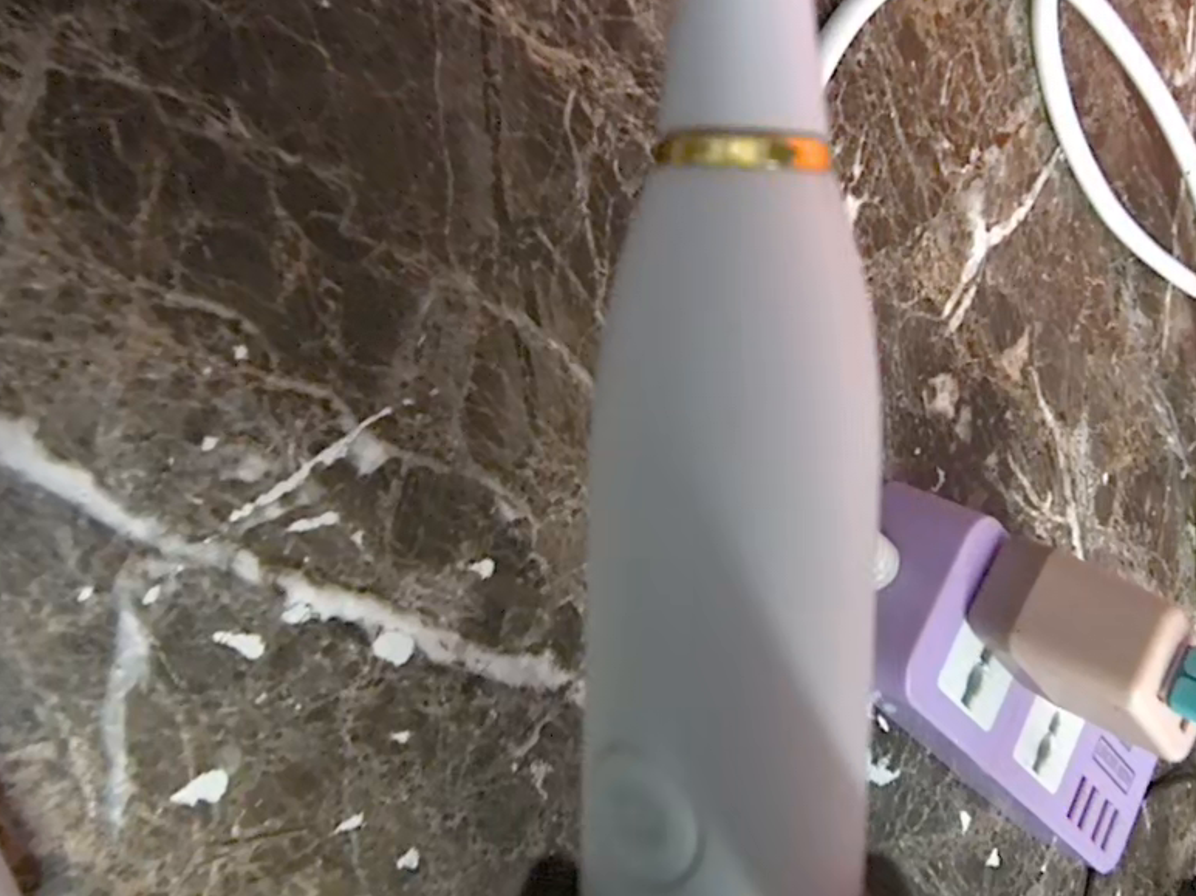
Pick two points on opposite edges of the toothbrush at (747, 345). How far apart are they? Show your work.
Real span ~ 2.0 cm
Edges: (602, 342), (872, 349)
Apparent span = sqrt((872 - 602)**2 + (349 - 342)**2) = 270 px
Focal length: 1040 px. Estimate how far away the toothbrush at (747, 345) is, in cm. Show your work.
Distance = focal length * real span / apparent span = 1040 * 2.0 / 270 = 7.7 cm
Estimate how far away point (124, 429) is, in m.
0.156
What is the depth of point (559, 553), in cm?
21.2
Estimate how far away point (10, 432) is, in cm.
14.7
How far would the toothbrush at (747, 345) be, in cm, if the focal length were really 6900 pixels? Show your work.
Distance = focal length * real span / apparent span = 6900 * 2.0 / 270 = 51.1 cm
